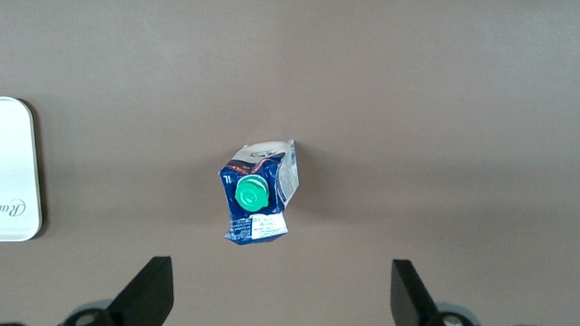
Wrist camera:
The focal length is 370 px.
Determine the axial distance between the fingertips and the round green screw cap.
204 mm
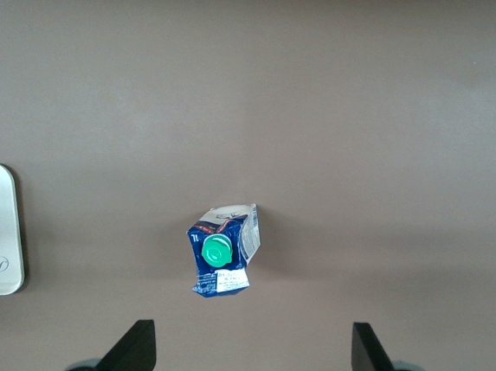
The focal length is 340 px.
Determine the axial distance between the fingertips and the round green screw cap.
202 mm
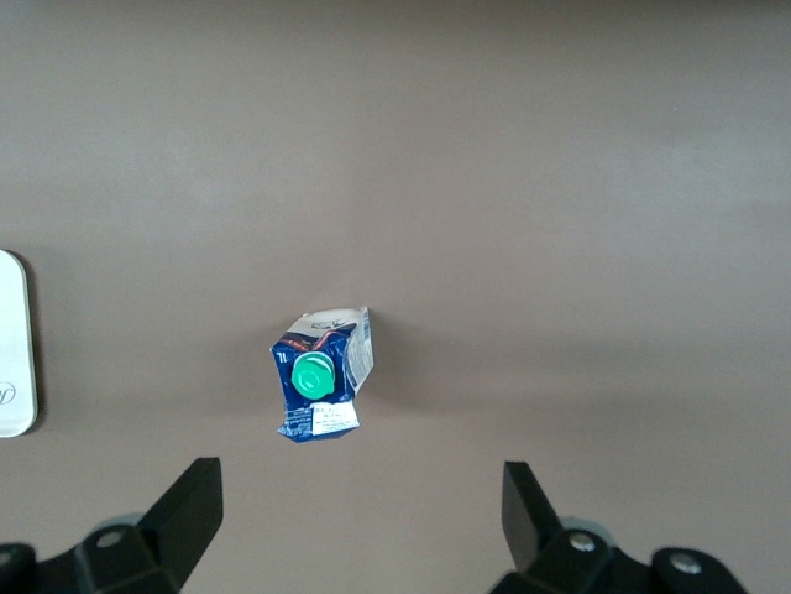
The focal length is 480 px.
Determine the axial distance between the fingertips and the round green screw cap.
203 mm
